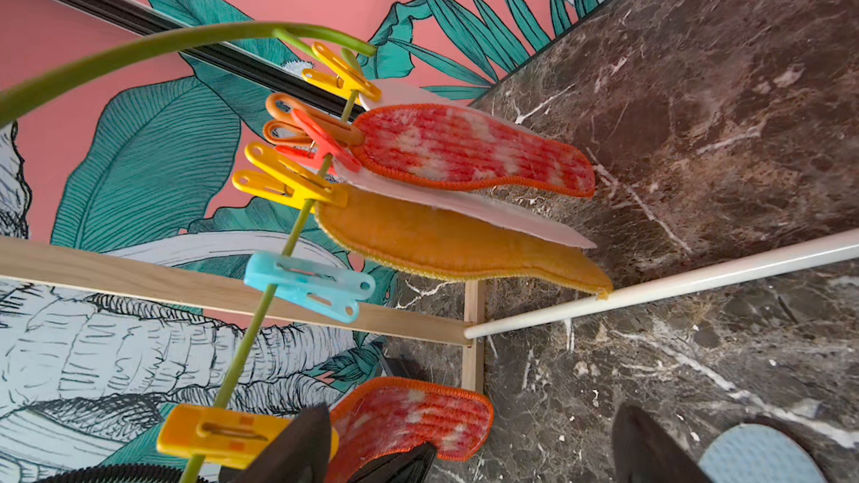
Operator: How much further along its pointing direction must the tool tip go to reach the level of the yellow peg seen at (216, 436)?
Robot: 1.9 cm
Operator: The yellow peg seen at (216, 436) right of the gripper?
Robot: no
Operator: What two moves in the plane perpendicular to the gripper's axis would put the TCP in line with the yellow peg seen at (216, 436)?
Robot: 8.7 cm left / 3.5 cm down
